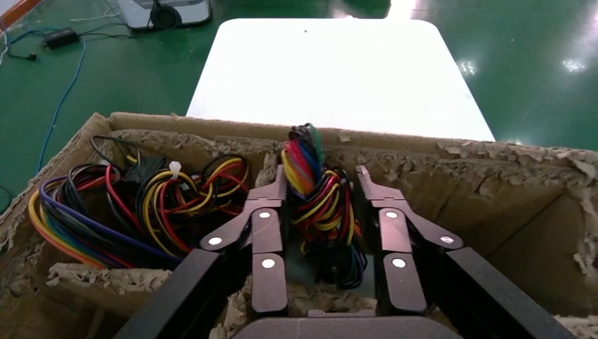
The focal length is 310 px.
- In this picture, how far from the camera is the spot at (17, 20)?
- It's 236.2cm away.
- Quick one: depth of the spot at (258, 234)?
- 10.4cm or so.
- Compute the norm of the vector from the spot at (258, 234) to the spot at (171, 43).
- I get 238.0cm.
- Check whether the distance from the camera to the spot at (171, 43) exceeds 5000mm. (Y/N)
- N
